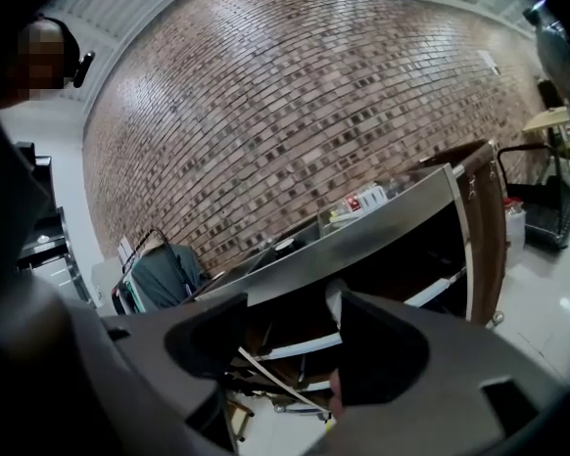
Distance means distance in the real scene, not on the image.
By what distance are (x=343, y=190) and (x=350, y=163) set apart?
145mm

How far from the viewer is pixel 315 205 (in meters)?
0.77

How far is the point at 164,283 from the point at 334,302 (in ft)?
3.06

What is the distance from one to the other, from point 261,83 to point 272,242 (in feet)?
3.04

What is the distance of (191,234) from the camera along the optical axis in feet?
3.20

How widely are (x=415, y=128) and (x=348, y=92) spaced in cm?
43.9

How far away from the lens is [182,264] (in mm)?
876

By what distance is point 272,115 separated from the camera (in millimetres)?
691

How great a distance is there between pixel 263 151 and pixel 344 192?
490 mm

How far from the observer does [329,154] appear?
68.8 centimetres

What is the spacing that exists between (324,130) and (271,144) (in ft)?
0.96

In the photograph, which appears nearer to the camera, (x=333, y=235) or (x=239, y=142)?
(x=333, y=235)

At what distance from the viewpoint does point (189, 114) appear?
2.547 feet

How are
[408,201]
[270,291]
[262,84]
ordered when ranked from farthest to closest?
[262,84] > [270,291] > [408,201]

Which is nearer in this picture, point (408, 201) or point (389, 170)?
point (408, 201)

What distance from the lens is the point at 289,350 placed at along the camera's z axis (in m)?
0.41

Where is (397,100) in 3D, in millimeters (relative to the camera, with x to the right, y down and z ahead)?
(630, -721, 528)

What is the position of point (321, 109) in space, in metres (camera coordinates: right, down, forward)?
(0.190, -0.635, 0.635)

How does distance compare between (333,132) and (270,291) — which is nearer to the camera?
(270,291)

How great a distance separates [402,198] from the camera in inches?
9.22

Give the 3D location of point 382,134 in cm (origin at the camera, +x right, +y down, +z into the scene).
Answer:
(51.7, -49.6, 60.4)

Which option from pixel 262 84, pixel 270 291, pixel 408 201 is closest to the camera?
pixel 408 201

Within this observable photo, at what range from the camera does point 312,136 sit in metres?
0.68
